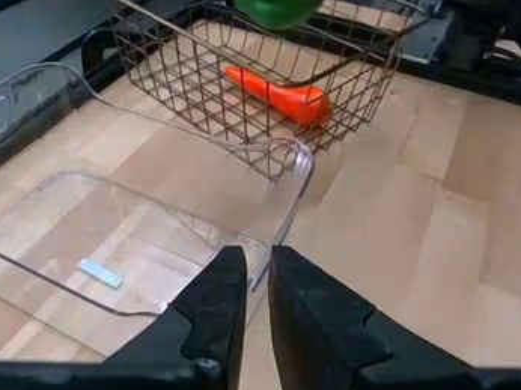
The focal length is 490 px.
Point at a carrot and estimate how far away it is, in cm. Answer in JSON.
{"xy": [300, 103], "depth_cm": 51.0}
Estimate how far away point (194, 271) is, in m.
0.390
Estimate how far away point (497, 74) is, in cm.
59.5
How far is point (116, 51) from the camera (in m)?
0.612
